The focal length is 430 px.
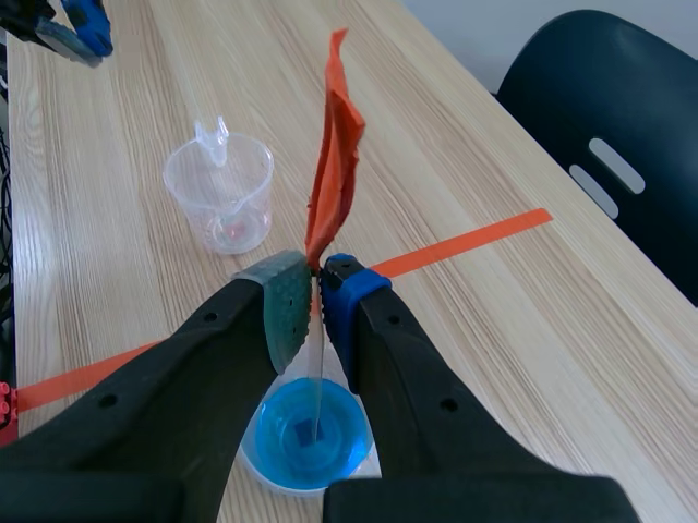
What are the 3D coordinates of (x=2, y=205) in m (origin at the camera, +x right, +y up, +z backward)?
(-0.413, 0.063, -0.491)

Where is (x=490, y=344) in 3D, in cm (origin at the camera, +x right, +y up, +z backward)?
(12.2, -7.8, -38.7)

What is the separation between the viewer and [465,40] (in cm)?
95.3

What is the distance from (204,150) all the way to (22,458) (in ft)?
1.254

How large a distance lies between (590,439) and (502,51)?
0.914 meters

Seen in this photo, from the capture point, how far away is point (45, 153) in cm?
48.6

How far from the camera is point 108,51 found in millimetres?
236

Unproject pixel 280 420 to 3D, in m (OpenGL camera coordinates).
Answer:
(-0.057, -0.123, -0.325)

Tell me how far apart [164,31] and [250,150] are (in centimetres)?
38.4

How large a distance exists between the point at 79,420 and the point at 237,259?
0.375 metres

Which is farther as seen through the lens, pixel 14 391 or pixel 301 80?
pixel 301 80

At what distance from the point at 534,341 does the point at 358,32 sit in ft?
1.735

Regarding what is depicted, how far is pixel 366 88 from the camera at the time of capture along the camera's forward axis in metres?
0.580

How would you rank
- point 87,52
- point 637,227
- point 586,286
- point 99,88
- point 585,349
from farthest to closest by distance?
point 637,227 > point 99,88 > point 586,286 > point 585,349 > point 87,52

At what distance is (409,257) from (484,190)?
0.438 ft

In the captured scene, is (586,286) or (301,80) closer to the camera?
(586,286)

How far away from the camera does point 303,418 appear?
0.332 m

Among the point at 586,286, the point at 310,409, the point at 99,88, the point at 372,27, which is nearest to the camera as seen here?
the point at 310,409

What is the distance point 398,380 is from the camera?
0.231 feet

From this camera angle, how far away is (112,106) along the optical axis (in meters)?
0.536

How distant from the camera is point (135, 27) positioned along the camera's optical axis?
2.081ft

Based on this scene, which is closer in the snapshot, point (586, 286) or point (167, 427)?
point (167, 427)

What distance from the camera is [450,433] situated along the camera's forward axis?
2.34 inches
